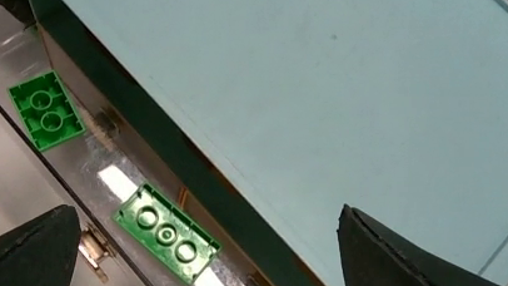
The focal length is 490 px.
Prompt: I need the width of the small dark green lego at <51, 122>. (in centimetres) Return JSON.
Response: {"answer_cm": 3.1}

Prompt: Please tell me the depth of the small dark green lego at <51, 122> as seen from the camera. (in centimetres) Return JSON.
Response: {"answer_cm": 30.7}

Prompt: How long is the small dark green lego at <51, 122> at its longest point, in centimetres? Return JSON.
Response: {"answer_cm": 4.6}

